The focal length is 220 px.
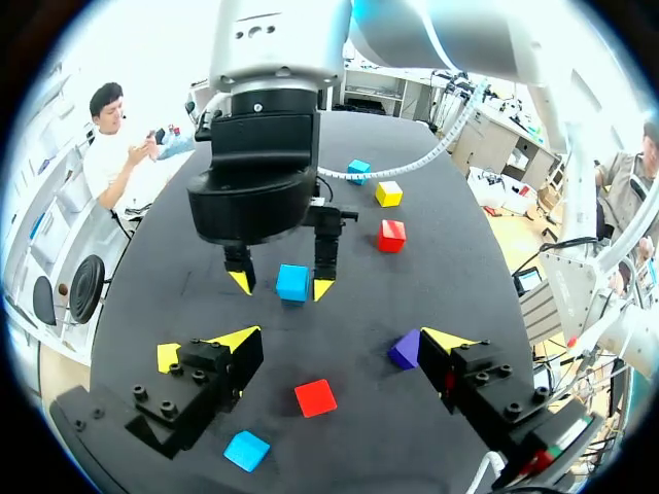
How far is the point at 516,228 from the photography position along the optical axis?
151.2cm

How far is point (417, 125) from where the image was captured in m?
0.606

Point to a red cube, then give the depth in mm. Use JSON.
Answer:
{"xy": [316, 396], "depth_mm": 157}

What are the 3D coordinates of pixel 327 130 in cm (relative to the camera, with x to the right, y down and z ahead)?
(-3.1, -32.0, 50.6)

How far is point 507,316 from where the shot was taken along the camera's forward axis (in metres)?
0.239

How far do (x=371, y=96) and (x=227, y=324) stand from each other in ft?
9.563

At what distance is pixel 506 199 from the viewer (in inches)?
60.36

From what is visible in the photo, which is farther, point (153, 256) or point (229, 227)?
point (153, 256)

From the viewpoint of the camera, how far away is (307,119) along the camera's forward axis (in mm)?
106

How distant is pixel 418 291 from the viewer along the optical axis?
25.8 centimetres

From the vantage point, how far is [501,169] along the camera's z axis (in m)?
1.517

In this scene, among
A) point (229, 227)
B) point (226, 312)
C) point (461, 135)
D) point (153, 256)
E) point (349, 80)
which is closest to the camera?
point (229, 227)

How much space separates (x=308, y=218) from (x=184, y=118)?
93.23 inches

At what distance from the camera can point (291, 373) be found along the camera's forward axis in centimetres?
19.3

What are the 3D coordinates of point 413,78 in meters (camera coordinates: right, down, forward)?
(0.834, -1.960, 1.764)

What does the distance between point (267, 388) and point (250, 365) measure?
12.9 cm

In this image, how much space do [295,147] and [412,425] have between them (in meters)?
0.266

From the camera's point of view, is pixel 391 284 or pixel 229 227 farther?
pixel 391 284
